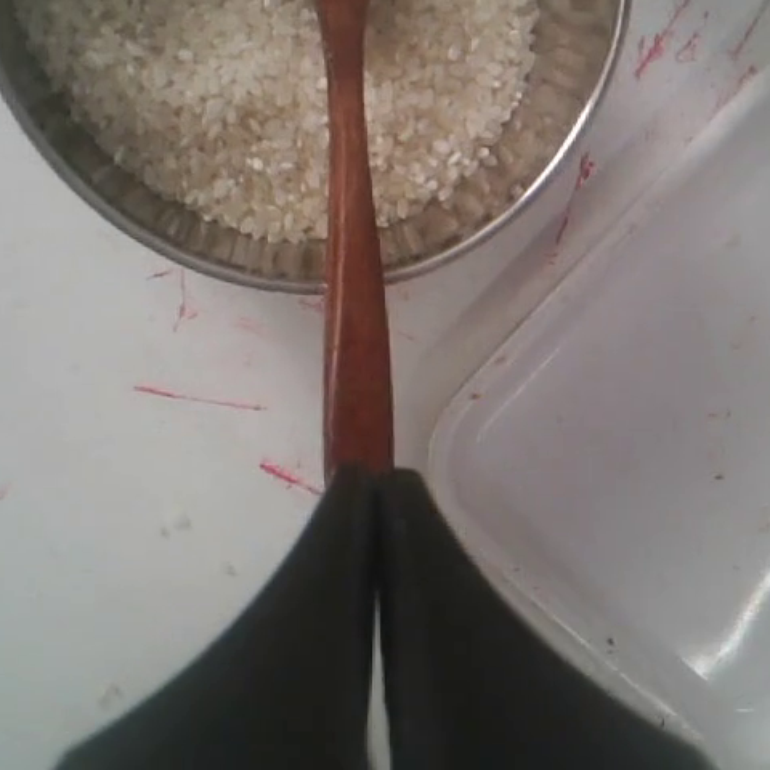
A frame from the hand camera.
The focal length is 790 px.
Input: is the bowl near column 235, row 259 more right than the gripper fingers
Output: no
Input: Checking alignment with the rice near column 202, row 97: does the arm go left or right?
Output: left
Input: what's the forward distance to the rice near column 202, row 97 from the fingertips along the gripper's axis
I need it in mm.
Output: 98
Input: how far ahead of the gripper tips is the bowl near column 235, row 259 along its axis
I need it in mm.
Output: 73
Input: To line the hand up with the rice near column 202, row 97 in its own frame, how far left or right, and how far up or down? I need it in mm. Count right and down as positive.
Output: (-39, -62)
